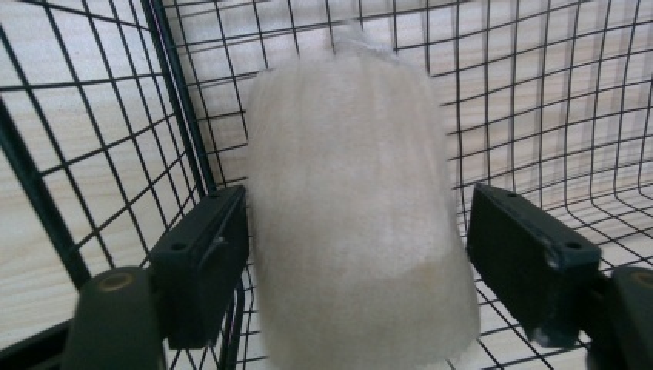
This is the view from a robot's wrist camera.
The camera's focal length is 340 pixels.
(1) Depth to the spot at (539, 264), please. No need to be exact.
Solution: That's 7 centimetres.
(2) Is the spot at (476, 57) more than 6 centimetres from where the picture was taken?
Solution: Yes.
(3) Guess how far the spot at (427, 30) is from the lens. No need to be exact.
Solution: About 13 centimetres.
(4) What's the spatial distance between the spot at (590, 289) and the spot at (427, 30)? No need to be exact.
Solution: I get 11 centimetres.
